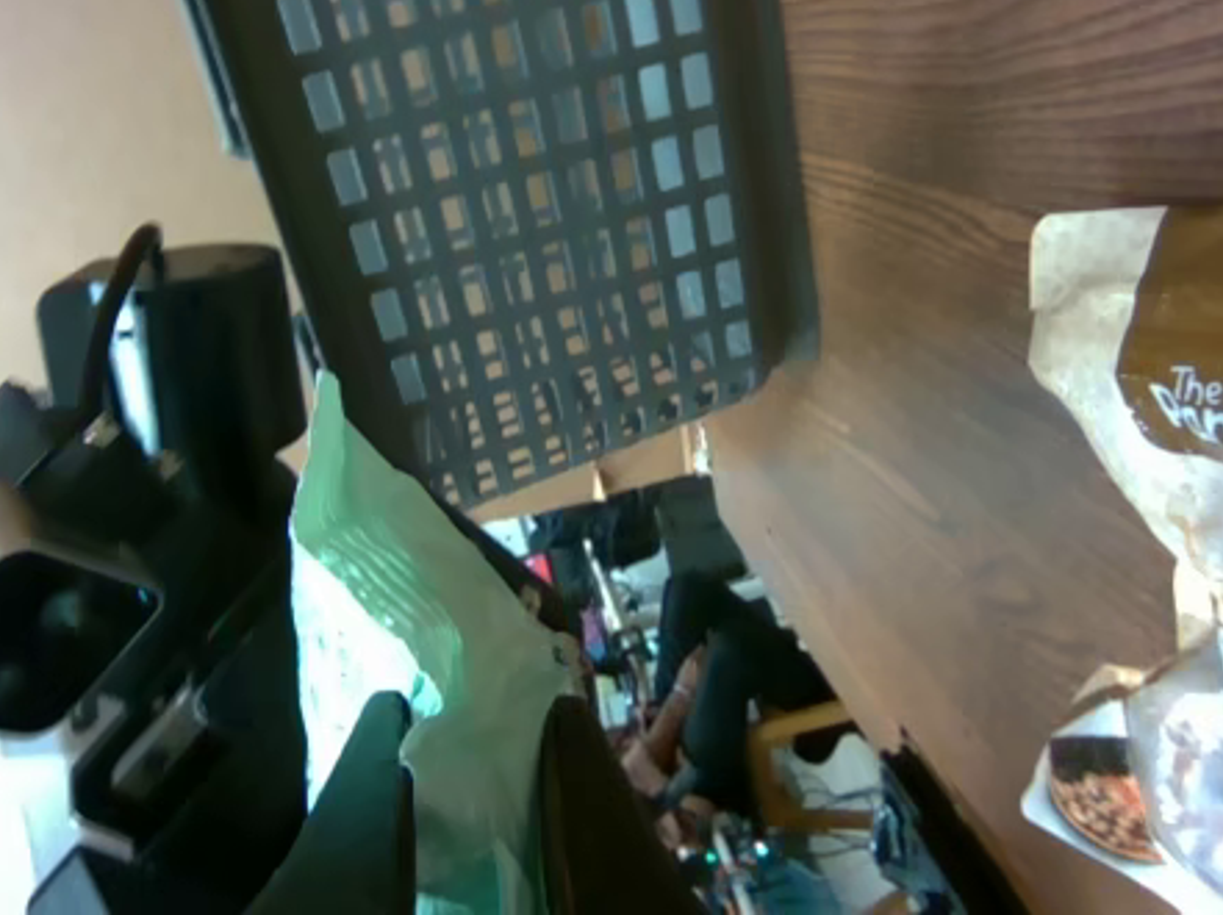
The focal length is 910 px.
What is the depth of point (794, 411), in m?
0.612
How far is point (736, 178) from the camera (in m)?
0.474
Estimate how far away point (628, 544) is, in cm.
344.7
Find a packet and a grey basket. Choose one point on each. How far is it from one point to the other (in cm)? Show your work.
Packet: pixel (1218, 342), depth ≈ 20.0 cm
Grey basket: pixel (503, 95), depth ≈ 44.2 cm
Gap in the image plane ≈ 21.4 cm
Depth gap = 44.2 − 20.0 = 24.2 cm
Straight-line distance = √(gap in the image plane² + depth gap²) = √(21.4² + 24.2²) = 32.3 cm
